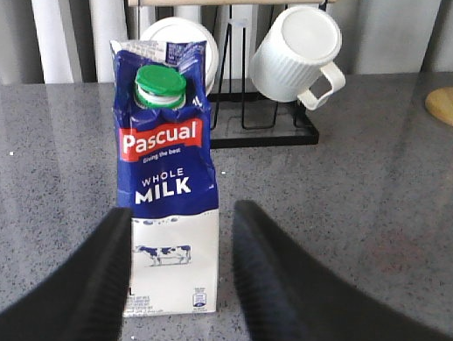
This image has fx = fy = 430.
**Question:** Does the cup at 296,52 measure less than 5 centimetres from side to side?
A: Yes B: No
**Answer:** B

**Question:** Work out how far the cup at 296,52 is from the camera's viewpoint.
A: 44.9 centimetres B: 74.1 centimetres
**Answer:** A

